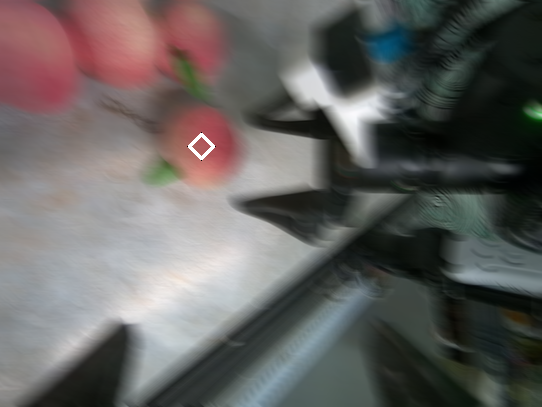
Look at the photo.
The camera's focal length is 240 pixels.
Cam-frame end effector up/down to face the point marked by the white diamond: Up.
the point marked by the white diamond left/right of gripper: Left.
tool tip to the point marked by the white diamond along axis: 16.6 cm.
